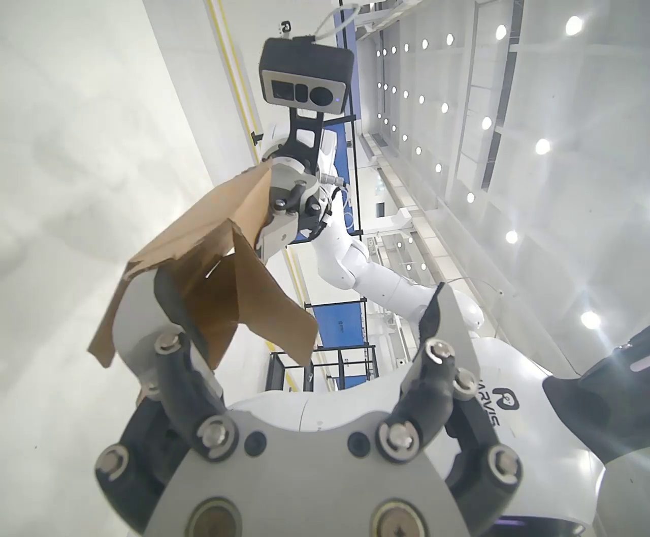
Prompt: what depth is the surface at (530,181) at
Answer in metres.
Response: The surface at (530,181) sits about 3.738 metres away.

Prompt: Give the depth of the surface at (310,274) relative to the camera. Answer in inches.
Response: The camera is 163.0 inches from the surface at (310,274).

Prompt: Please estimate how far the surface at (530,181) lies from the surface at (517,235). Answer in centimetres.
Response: approx 92.0 centimetres

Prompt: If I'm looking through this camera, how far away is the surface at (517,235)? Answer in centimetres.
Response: It's about 412.0 centimetres away.

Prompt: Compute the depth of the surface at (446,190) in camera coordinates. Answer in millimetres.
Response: The camera is 5443 millimetres from the surface at (446,190).

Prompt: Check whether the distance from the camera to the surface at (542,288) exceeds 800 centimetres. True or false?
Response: false

